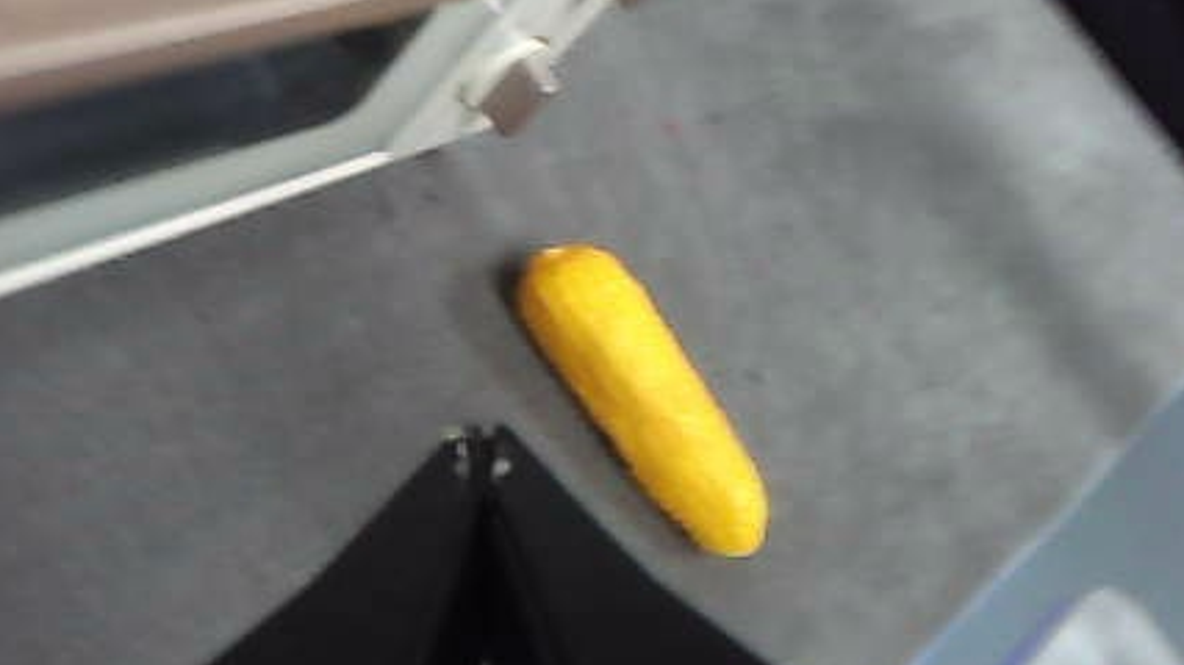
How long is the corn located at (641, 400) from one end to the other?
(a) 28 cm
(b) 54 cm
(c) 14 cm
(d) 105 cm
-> c
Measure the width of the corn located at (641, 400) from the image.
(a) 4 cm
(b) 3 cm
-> a
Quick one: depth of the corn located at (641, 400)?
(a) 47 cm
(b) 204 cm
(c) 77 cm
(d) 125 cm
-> a
